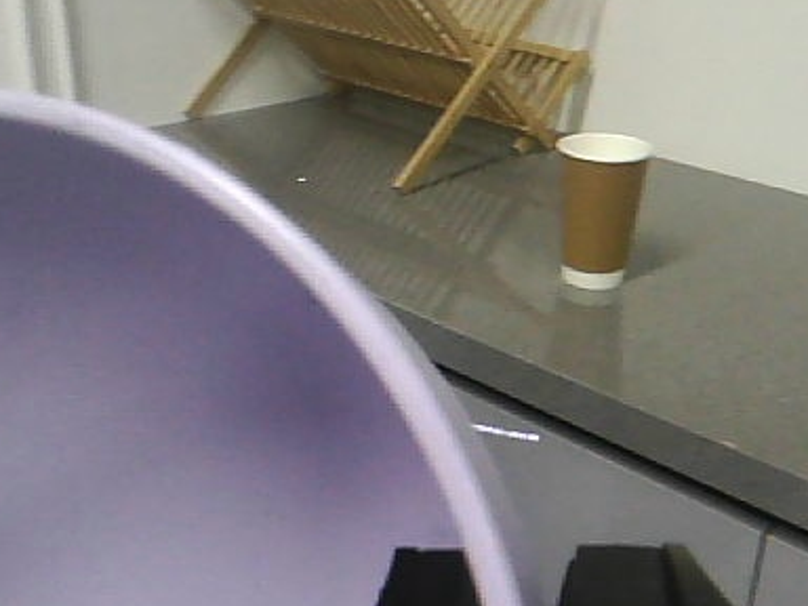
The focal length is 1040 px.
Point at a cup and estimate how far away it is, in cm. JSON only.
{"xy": [602, 163], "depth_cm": 91.8}
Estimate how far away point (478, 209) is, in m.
1.175
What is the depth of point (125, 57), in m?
1.365
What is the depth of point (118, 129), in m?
0.117
